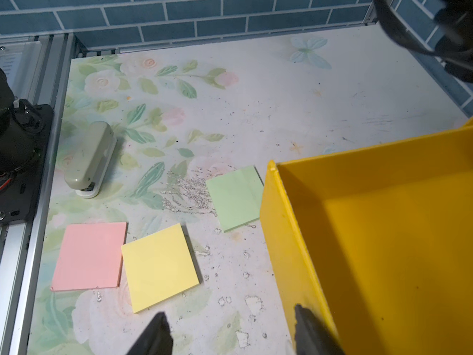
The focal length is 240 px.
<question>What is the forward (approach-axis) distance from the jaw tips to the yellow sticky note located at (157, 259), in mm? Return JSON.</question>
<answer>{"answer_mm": 163}</answer>
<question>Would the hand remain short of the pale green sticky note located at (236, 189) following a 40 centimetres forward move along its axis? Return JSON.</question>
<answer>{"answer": false}</answer>
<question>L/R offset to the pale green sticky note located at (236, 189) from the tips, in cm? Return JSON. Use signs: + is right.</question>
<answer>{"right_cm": 1.1}</answer>
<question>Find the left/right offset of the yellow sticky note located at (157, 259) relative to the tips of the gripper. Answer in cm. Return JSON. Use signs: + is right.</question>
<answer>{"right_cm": -8.7}</answer>
